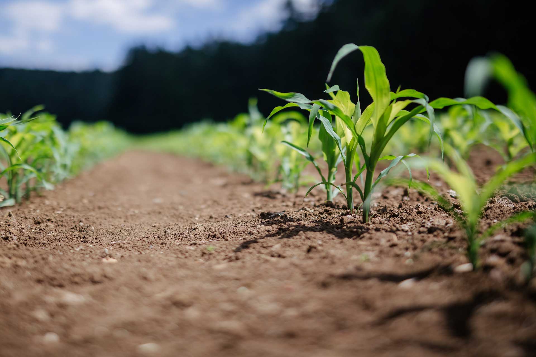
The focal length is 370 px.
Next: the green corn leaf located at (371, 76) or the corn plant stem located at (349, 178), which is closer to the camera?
The green corn leaf
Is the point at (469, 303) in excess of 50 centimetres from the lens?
No
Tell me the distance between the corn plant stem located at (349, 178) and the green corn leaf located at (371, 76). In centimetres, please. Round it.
19 centimetres
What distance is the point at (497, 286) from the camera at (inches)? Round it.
16 inches
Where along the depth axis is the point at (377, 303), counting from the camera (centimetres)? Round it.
41 centimetres
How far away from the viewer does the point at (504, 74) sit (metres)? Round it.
0.34 metres
